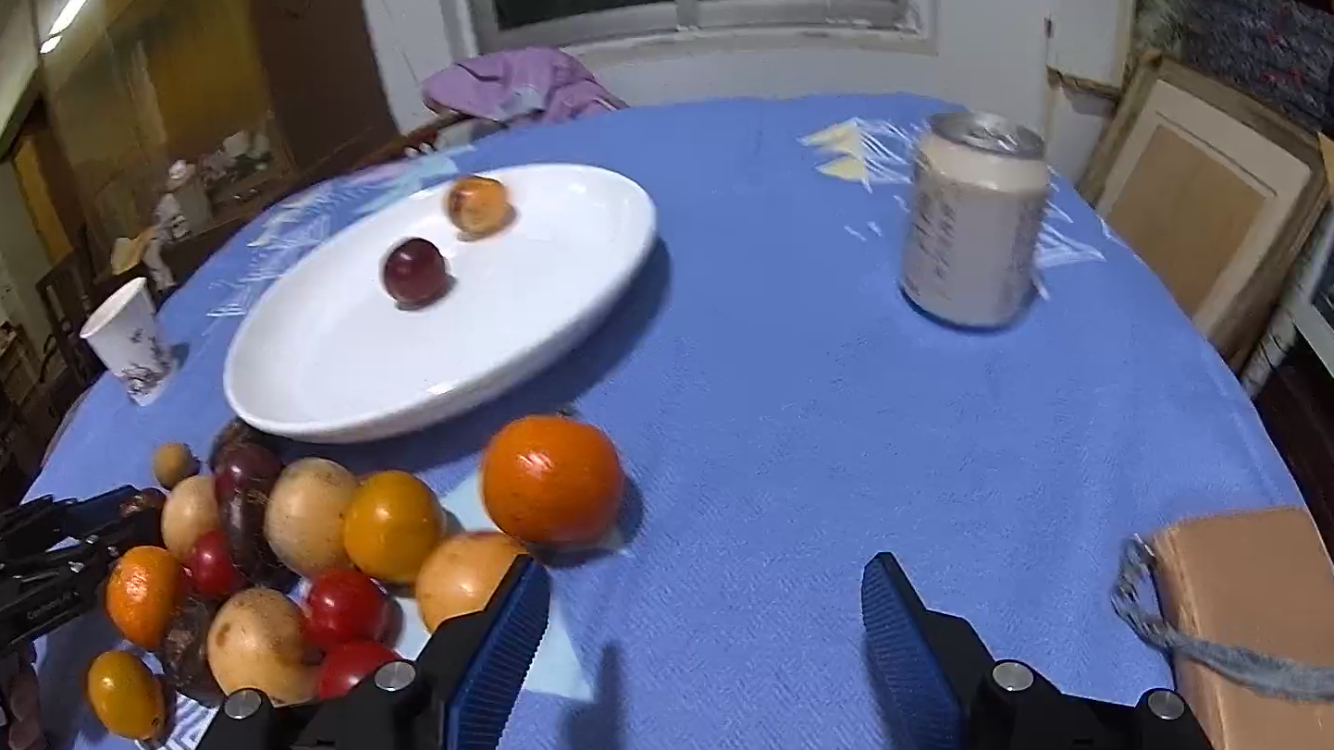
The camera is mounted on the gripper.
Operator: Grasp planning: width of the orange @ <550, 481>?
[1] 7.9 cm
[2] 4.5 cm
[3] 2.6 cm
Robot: [2] 4.5 cm
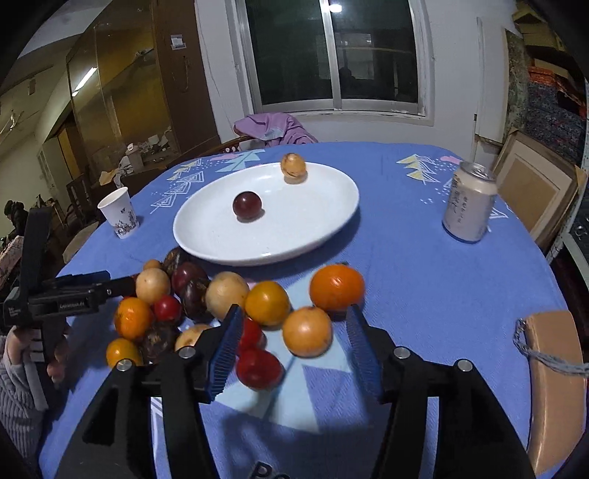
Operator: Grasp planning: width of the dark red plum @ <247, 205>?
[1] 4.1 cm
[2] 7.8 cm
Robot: [1] 4.1 cm
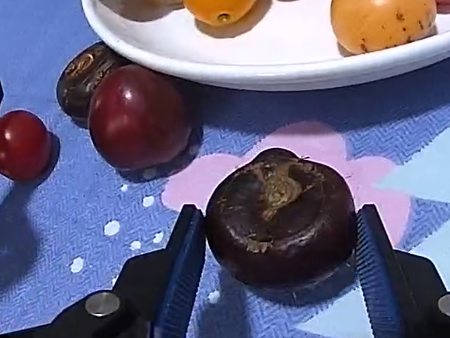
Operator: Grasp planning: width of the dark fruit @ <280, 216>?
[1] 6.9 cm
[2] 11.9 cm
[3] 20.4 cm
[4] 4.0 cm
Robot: [4] 4.0 cm
